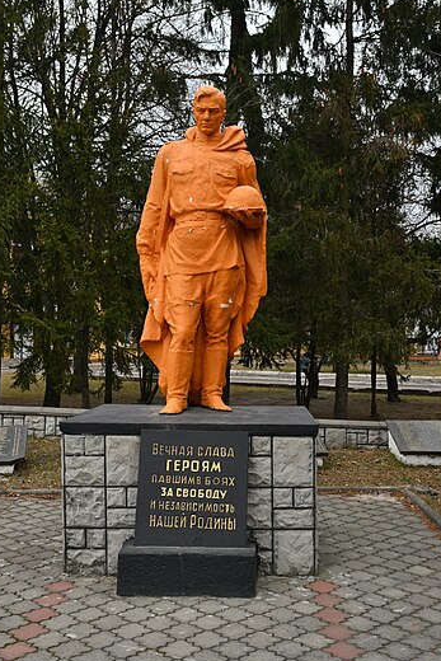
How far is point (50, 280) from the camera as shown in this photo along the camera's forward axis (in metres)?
13.3

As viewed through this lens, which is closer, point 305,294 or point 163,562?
point 163,562

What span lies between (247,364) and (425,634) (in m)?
10.2

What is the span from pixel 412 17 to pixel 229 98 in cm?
357

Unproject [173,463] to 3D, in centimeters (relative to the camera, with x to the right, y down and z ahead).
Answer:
(-30, 86, 489)

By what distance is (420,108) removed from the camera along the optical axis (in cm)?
1297

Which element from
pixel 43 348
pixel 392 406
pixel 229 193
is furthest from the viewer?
pixel 392 406

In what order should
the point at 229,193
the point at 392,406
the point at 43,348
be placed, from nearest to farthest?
the point at 229,193 < the point at 43,348 < the point at 392,406

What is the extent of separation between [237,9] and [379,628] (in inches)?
524

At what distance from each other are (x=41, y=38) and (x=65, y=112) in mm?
1413

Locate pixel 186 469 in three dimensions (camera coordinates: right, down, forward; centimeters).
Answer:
(-22, 90, 489)

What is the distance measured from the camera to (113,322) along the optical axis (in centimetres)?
1298

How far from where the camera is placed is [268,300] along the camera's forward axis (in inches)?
542

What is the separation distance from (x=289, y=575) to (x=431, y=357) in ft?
133

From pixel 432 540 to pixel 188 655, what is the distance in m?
2.87

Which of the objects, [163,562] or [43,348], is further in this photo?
[43,348]

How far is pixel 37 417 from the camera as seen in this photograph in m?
11.5

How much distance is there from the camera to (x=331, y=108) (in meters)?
12.7

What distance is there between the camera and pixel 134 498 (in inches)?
196

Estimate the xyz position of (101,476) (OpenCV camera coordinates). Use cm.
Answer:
(-79, 96, 500)

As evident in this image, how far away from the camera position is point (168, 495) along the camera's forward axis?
484cm

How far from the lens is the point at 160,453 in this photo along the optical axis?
4.91m

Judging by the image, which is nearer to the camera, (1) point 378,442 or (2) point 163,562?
(2) point 163,562
